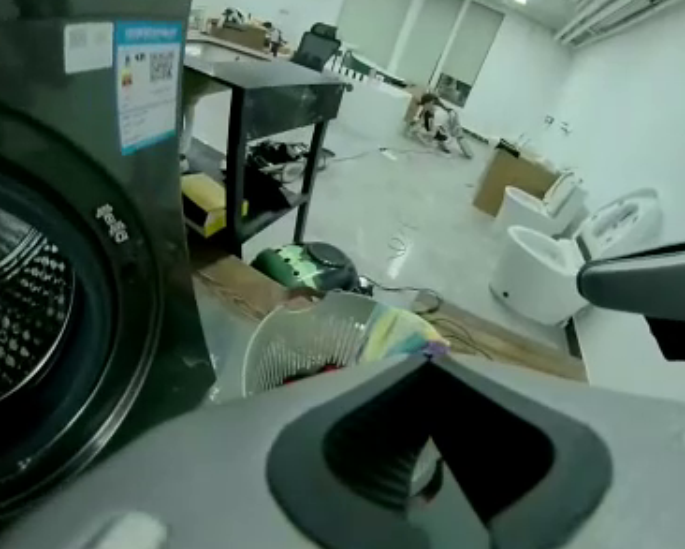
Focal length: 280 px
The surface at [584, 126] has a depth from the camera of 184.5 cm.
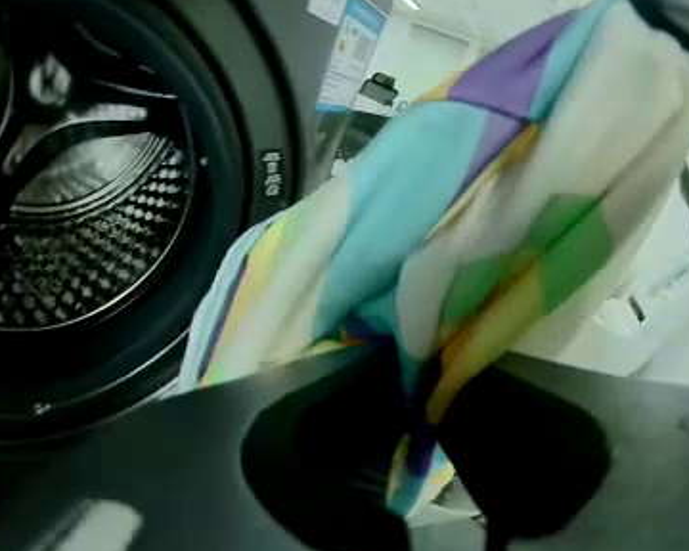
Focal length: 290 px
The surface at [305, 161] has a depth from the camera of 27.9 cm.
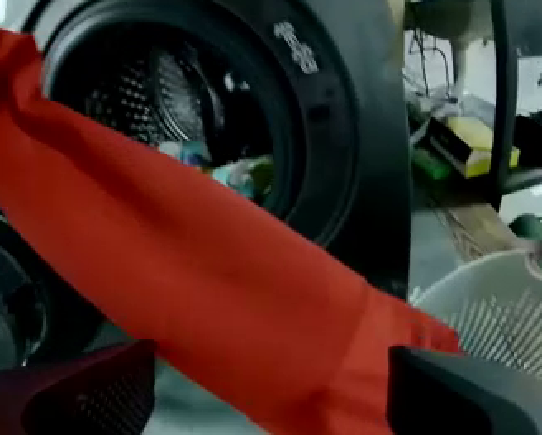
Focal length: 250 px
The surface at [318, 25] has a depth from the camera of 17.3 cm.
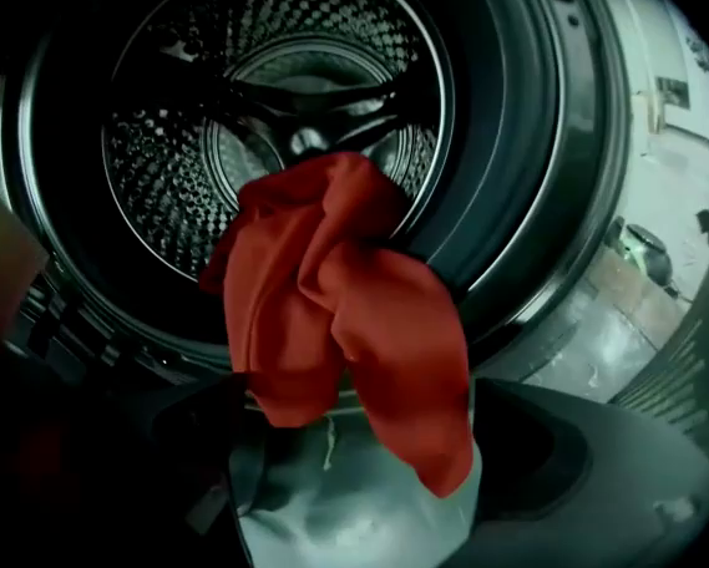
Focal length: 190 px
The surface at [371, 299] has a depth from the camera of 10.5 cm.
